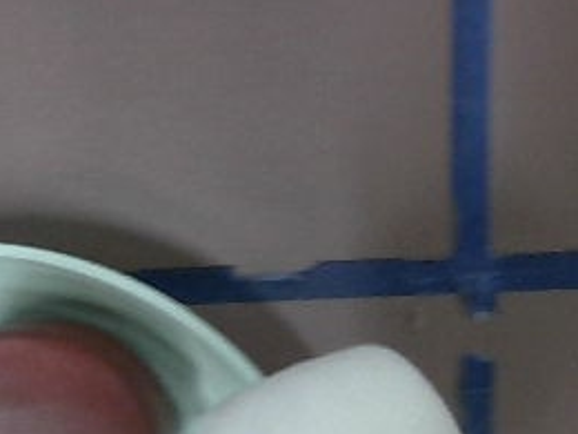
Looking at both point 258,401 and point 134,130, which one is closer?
point 258,401

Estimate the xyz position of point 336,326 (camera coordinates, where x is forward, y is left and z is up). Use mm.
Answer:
(272, -13, -29)

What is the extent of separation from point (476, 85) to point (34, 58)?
0.114 m

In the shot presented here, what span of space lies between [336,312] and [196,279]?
0.125 ft

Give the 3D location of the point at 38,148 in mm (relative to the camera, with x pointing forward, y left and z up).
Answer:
(273, 66, 18)

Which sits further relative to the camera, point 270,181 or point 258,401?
point 270,181

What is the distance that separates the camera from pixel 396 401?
0.145 meters

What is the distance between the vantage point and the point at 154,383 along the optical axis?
257 mm

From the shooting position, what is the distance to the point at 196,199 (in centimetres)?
27.2

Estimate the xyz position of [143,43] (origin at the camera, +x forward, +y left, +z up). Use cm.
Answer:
(26.9, 3.7, 4.4)

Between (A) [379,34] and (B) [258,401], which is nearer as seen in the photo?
(B) [258,401]

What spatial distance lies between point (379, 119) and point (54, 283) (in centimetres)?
9.2

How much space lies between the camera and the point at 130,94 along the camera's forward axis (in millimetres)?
271

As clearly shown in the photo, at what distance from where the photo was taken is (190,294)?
0.899 ft

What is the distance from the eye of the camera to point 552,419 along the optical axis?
269 millimetres

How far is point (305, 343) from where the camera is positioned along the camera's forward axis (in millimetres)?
273

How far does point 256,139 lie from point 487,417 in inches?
3.75

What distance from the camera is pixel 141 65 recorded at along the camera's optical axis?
0.270 m

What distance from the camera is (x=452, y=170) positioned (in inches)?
10.48

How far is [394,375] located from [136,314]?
0.395 feet
